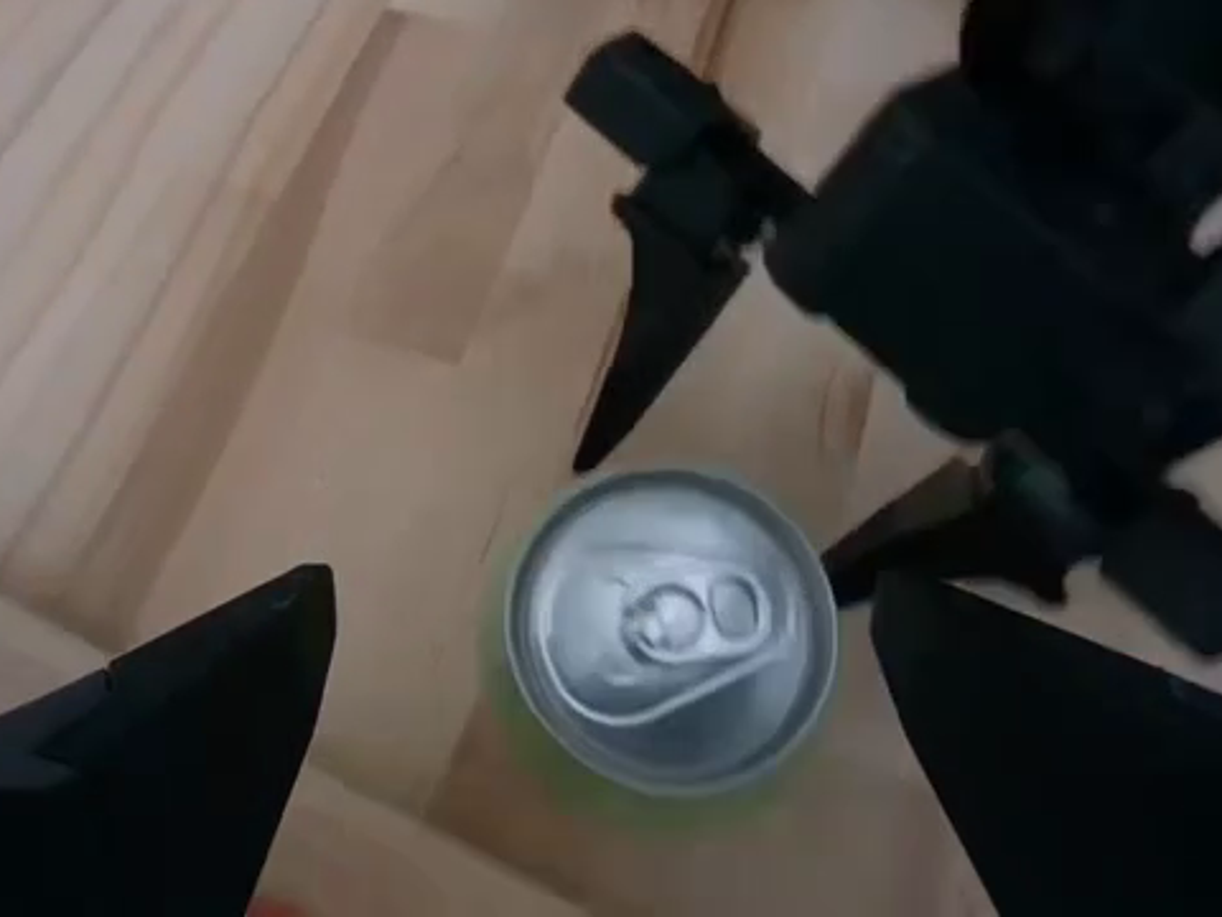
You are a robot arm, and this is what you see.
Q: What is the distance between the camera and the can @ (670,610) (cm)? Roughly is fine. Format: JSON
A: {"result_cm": 13}
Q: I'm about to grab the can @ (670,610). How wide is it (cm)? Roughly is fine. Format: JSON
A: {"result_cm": 5}
